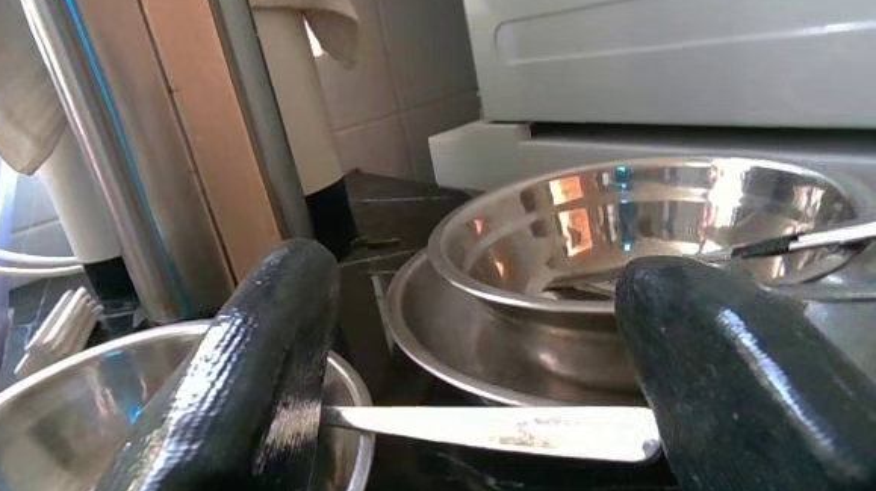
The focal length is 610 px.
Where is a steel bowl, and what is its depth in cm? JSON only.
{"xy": [534, 243], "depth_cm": 27.3}
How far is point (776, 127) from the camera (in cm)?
34.0
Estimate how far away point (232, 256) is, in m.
0.352
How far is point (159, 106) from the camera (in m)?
0.323
